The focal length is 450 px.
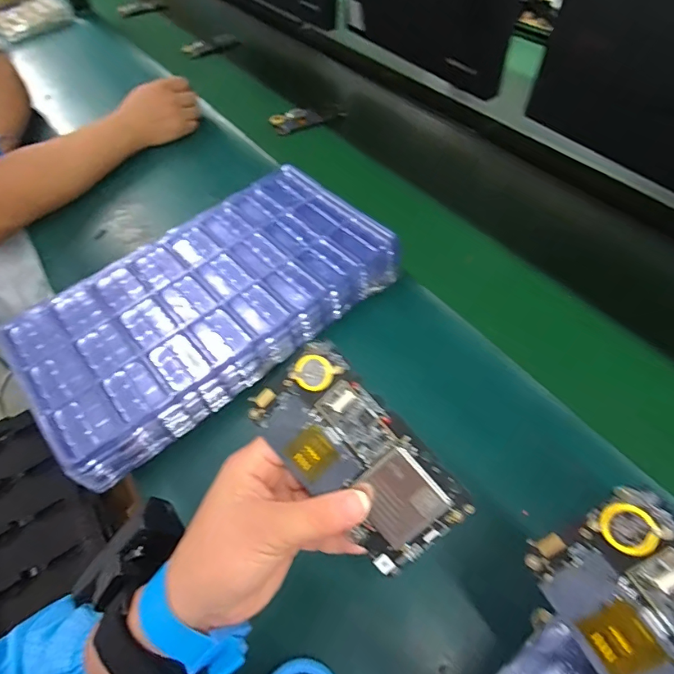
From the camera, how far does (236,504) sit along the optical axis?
9.61 inches

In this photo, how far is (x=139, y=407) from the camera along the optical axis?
0.406m

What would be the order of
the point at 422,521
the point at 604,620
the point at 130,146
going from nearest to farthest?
the point at 604,620 < the point at 422,521 < the point at 130,146

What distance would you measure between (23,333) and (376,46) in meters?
0.767

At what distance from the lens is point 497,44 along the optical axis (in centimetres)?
61.9

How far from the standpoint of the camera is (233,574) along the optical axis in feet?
0.741

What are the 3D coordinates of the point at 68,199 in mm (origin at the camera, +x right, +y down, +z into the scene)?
(-410, -209, 684)

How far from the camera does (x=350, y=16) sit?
0.845 meters

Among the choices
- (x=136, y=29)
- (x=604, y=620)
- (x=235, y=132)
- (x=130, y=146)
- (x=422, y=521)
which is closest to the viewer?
(x=604, y=620)

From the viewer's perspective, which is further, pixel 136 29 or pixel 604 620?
pixel 136 29

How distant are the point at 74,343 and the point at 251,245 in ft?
0.698

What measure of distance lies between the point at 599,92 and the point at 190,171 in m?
0.629

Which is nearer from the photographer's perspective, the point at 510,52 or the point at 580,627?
the point at 580,627

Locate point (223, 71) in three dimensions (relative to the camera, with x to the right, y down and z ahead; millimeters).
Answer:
(-264, -620, 1047)

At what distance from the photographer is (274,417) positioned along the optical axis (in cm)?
26.1

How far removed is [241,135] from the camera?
80.5cm

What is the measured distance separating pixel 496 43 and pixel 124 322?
0.609 metres

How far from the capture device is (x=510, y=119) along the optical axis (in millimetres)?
686

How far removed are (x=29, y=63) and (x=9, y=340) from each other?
0.871 metres

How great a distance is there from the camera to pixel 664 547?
19.2cm

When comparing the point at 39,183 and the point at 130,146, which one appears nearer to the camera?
the point at 39,183

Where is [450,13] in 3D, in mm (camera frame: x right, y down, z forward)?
(170, -486, 673)

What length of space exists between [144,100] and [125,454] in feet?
1.912
